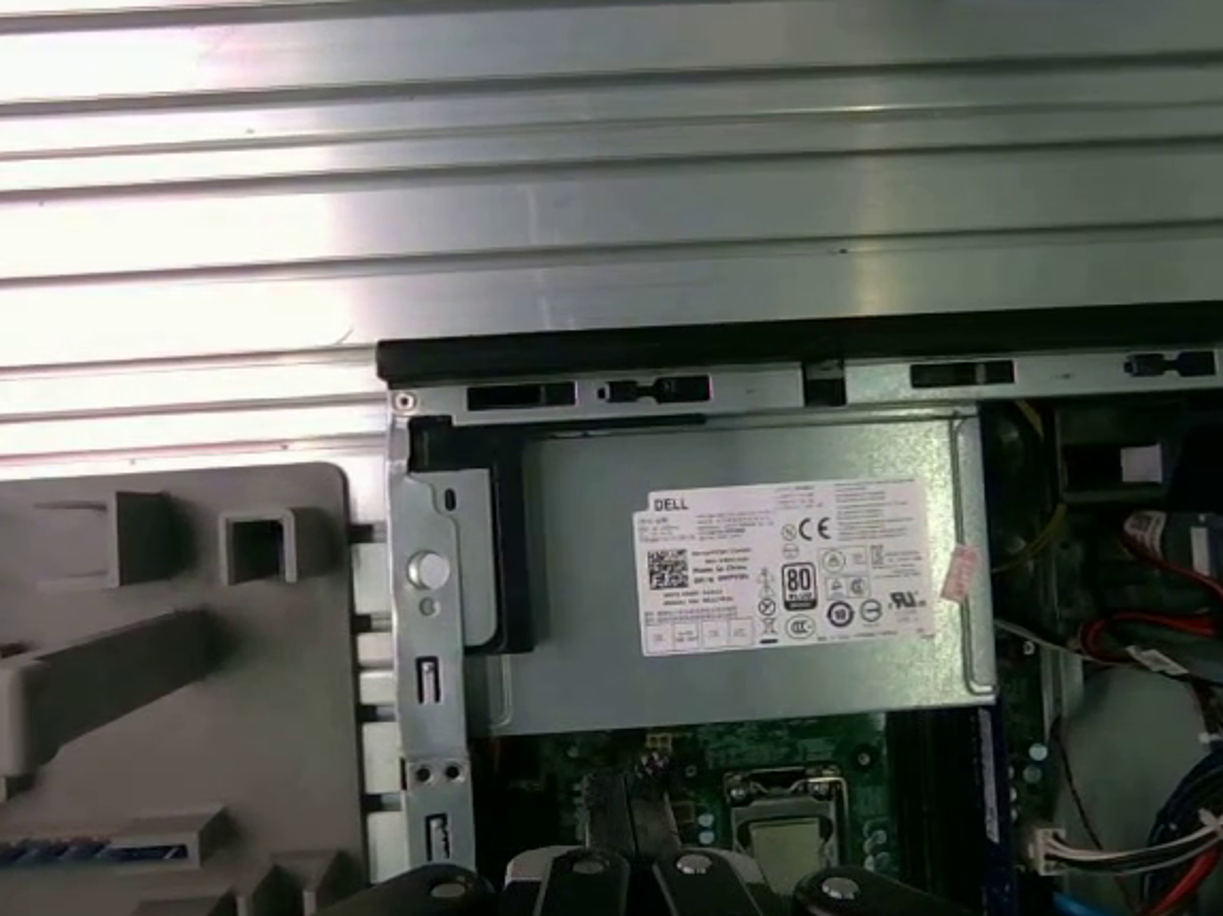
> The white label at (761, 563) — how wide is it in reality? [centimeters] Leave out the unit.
4
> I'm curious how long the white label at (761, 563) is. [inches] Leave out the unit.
3
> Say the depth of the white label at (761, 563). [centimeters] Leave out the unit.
22
